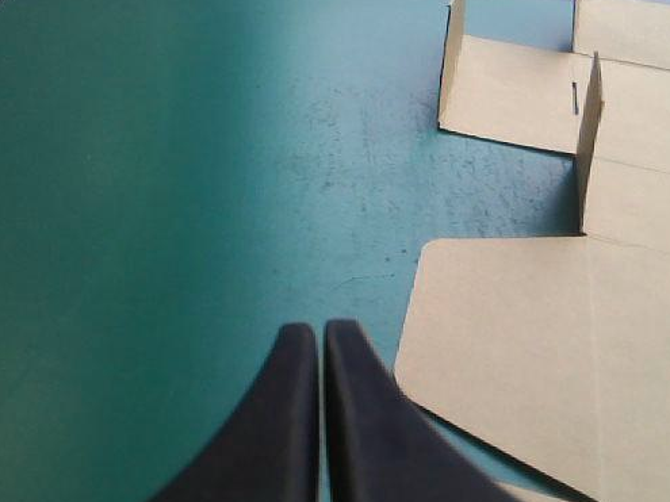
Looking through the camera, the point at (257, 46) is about 60.4 centimeters away.
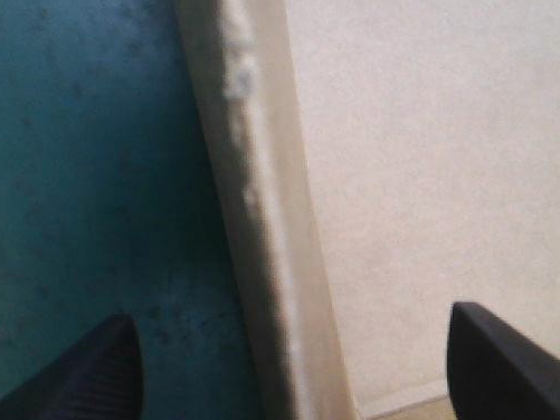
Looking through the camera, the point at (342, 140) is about 16.7 centimeters away.
